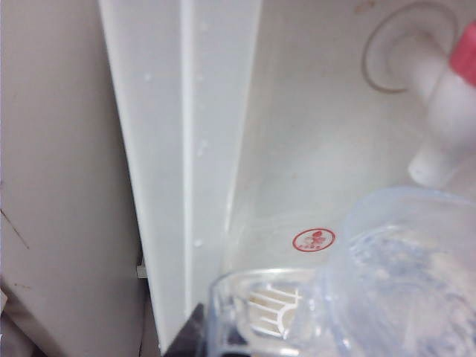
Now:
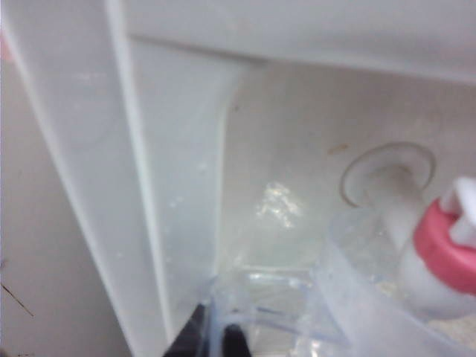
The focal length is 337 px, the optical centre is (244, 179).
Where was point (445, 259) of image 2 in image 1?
out of view
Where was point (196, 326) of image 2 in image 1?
on the gripper
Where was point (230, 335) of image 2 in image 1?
on the gripper
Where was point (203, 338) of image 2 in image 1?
on the gripper
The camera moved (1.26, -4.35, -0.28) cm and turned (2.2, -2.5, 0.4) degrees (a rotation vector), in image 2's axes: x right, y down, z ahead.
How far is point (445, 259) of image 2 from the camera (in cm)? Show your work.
Match in image 1: out of view, so can't triangulate
Depth by eye ~ 7.5 cm
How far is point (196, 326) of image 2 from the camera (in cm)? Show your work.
Match in image 1: it moves with the camera, so can't triangulate
Depth by eye ~ 8.3 cm
